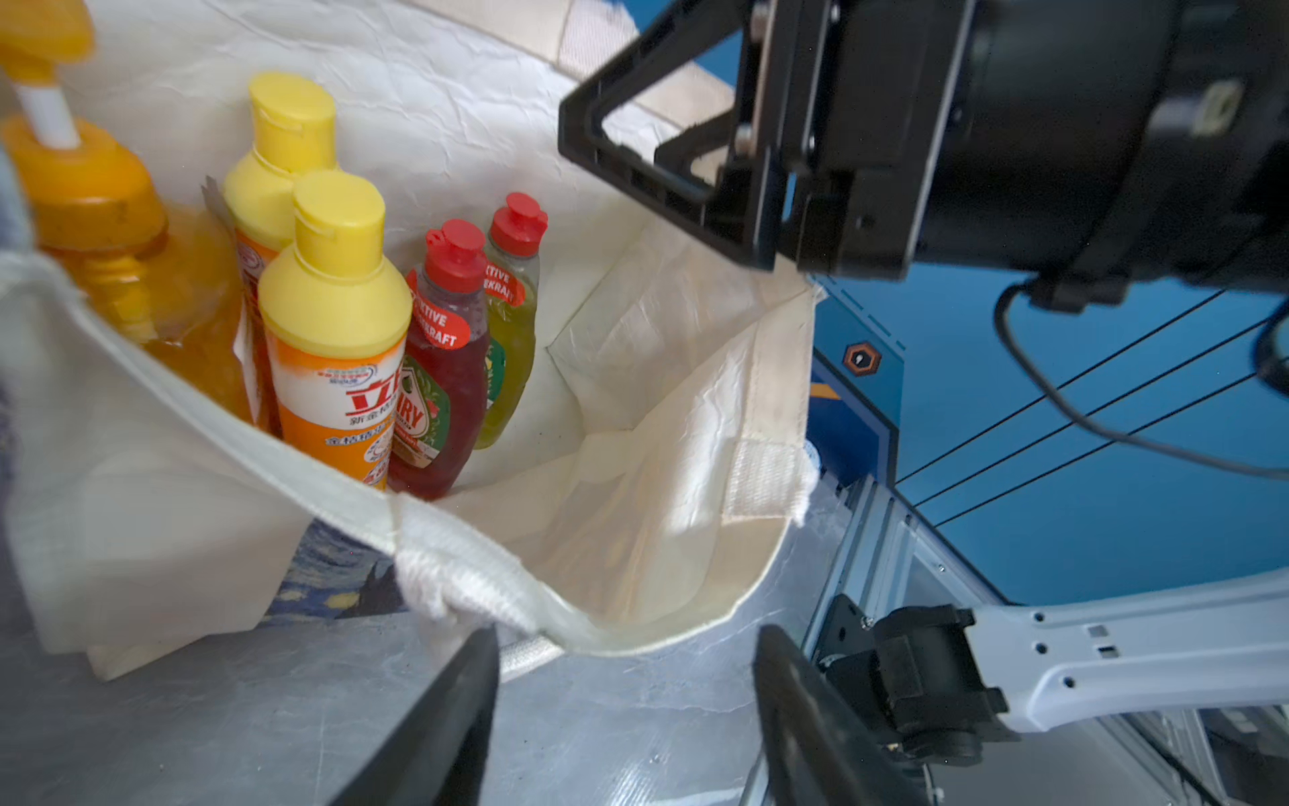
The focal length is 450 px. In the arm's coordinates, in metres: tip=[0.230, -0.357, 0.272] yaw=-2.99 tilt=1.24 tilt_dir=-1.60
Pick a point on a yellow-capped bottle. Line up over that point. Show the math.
Yellow-capped bottle: pixel (333, 289)
Going straight down, the gripper lands at: (432, 766)
Gap right in the picture ≈ -0.102 m
Gap up in the picture ≈ 0.117 m
Picture right, in the arm's axes = (cos(yaw), sin(yaw)) = (cos(-2.99), sin(-2.99)) = (-0.989, -0.151)
Picture up, in the arm's axes = (-sin(yaw), cos(yaw)) = (0.151, -0.989)
Move = gap right × picture right + gap up × picture up = -0.102 × (-0.989, -0.151) + 0.117 × (0.151, -0.989) = (0.119, -0.100) m
Target = tip + move = (0.230, -0.357) + (0.119, -0.100) = (0.349, -0.457) m
Length of the move = √(0.119² + (-0.100)²) = 0.155 m
Lined up before moving (within 0.02 m)? 0.155 ≥ 0.02, so no
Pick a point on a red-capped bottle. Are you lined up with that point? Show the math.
Red-capped bottle: pixel (445, 376)
Going straight down, the gripper lands at: (432, 766)
Gap right in the picture ≈ -0.058 m (measured parallel to the ground, though from here the point appears right of the landing spot)
Gap up in the picture ≈ 0.158 m
Picture right, in the arm's axes = (cos(yaw), sin(yaw)) = (cos(-2.99), sin(-2.99)) = (-0.989, -0.151)
Picture up, in the arm's axes = (-sin(yaw), cos(yaw)) = (0.151, -0.989)
Move = gap right × picture right + gap up × picture up = -0.058 × (-0.989, -0.151) + 0.158 × (0.151, -0.989) = (0.081, -0.148) m
Target = tip + move = (0.230, -0.357) + (0.081, -0.148) = (0.311, -0.505) m
Length of the move = √(0.081² + (-0.148)²) = 0.169 m
Lined up (within 0.02 m)? 0.169 ≥ 0.02, so no
